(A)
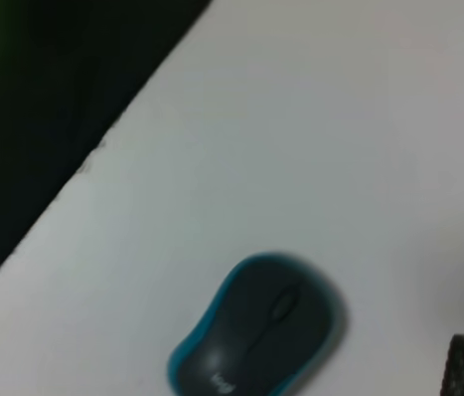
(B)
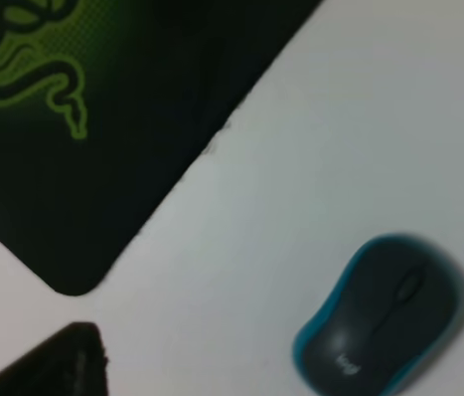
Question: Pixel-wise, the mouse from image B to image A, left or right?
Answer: Left

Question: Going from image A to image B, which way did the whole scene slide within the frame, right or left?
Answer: Right

